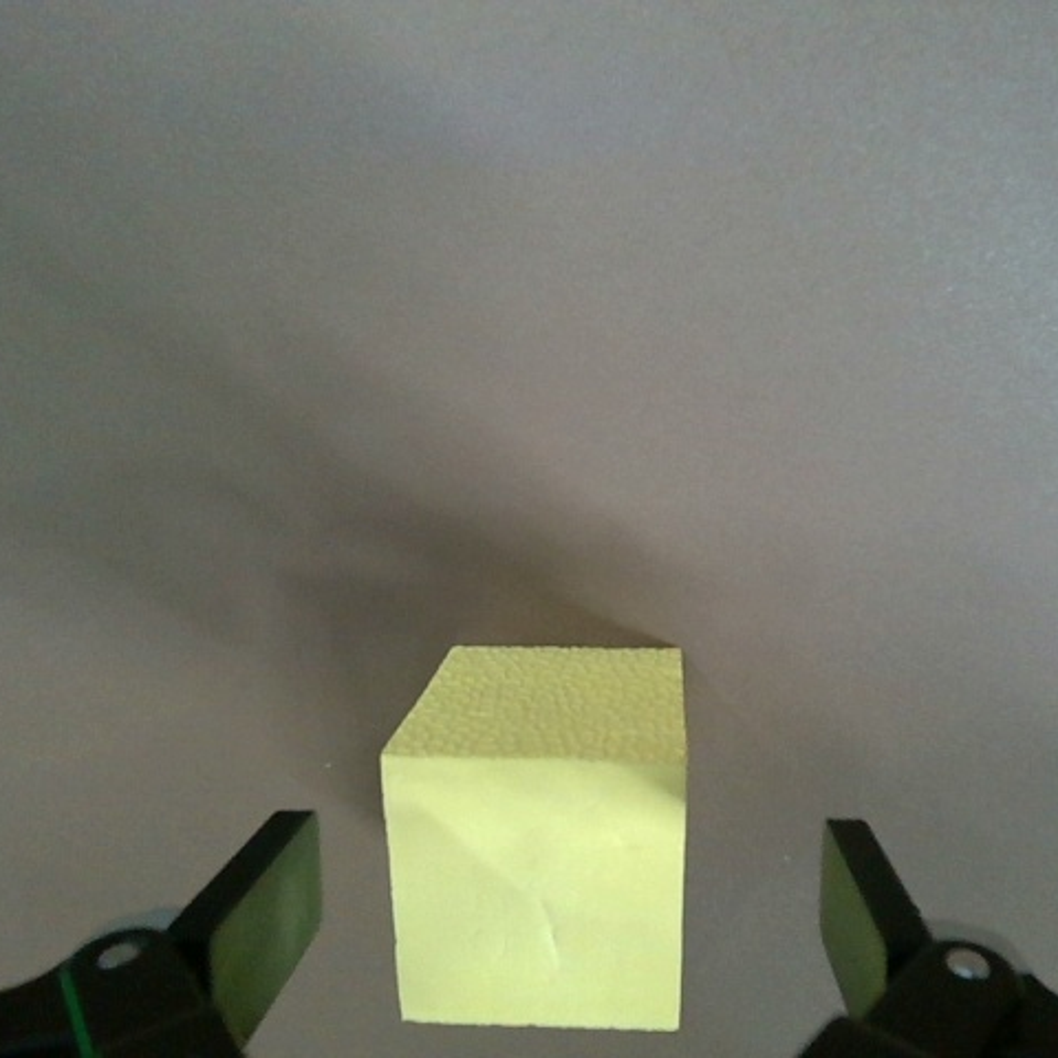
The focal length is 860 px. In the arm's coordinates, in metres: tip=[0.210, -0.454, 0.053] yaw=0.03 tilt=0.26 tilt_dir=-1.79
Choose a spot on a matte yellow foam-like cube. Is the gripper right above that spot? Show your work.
Matte yellow foam-like cube: at (534, 770)
Where the gripper would land: (574, 852)
Offset right in the image ~ -0.007 m
Offset up in the image ~ 0.017 m
Image right, in the arm's axes = (cos(yaw), sin(yaw)) = (cos(0.03), sin(0.03)) = (1.000, 0.030)
Image up, in the arm's axes = (-sin(yaw), cos(yaw)) = (-0.030, 1.000)
Move = offset right * image right + offset up * image up = -0.007 * (1.000, 0.030) + 0.017 * (-0.030, 1.000) = (-0.008, 0.017) m
New position = tip + move = (0.210, -0.454) + (-0.008, 0.017) = (0.202, -0.437) m
Distance to move = sqrt((-0.008)**2 + 0.017**2) = 0.019 m
Lined up (within 0.02 m)? 0.019 < 0.02, so yes
